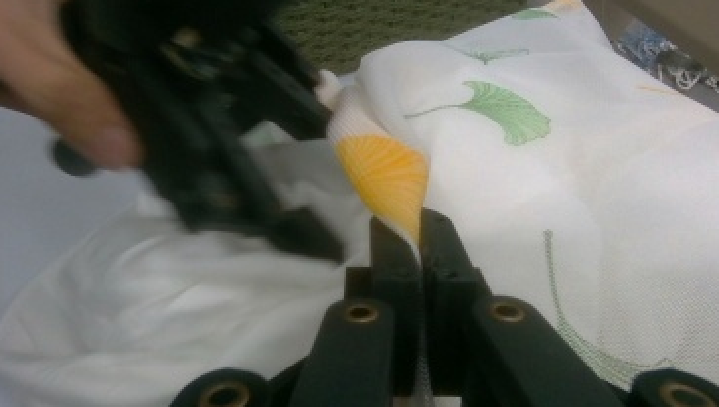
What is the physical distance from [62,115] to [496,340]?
15.5cm

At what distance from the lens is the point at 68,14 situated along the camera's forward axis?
153mm

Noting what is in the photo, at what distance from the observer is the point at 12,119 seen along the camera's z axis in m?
0.301

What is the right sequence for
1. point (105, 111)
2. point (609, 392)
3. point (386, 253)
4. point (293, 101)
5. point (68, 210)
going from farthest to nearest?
point (68, 210), point (293, 101), point (105, 111), point (386, 253), point (609, 392)

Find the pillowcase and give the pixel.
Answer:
[581, 162]

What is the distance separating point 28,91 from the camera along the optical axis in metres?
0.143

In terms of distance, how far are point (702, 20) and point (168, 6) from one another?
5.472ft

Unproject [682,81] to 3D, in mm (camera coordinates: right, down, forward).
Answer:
(1468, -553, 1924)

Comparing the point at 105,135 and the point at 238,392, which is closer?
the point at 238,392

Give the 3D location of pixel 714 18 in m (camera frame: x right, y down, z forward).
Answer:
(1.058, -0.552, 1.268)

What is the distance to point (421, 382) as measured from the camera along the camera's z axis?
0.253ft

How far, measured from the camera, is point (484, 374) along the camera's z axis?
63 millimetres

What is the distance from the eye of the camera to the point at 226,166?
0.529ft

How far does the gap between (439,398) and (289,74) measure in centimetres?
15.8

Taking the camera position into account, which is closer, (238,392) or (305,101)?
(238,392)

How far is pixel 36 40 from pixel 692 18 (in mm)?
1705

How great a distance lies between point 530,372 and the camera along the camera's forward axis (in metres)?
0.056

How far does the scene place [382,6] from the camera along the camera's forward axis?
0.361 m
